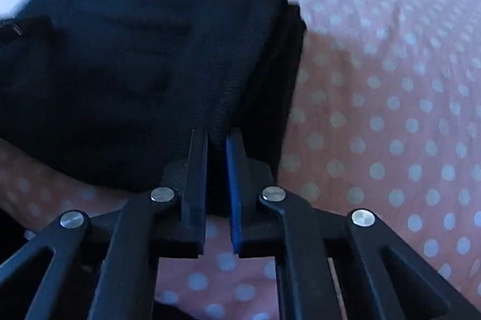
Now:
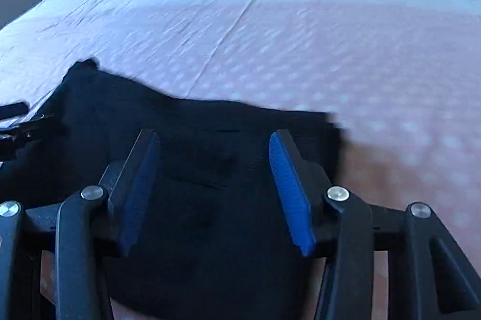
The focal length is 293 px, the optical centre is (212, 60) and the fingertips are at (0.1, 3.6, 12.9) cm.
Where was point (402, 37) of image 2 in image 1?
out of view
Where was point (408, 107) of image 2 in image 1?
[364, 8]
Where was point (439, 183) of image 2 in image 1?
[399, 69]
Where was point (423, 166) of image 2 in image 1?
[382, 54]
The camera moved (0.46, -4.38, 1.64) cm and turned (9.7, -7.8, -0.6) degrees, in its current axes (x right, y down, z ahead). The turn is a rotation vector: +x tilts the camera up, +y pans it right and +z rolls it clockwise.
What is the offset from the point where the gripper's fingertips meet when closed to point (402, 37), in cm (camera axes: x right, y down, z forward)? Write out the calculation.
Same point in image 1: out of view, so can't triangulate
Estimated depth ≈ 27.1 cm
Right of the camera ≈ 20.9 cm
Down from the camera ≈ -2.6 cm
Offset = (right, down, depth) − fingertips = (20.9, -2.6, 27.1) − (0.1, 3.6, 12.9) = (20.8, -6.2, 14.2) cm
Would closing now pinch that exact spot? no
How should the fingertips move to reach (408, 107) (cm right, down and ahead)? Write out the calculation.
Same point in image 1: (364, 8)
Lens distortion: too large to triangulate
Estimated depth ≈ 19.2 cm
Right of the camera ≈ 15.6 cm
Down from the camera ≈ 3.7 cm
Offset = (right, down, depth) − fingertips = (15.6, 3.7, 19.2) − (0.1, 3.6, 12.9) = (15.5, 0.1, 6.3) cm
Would closing now pinch that exact spot? no
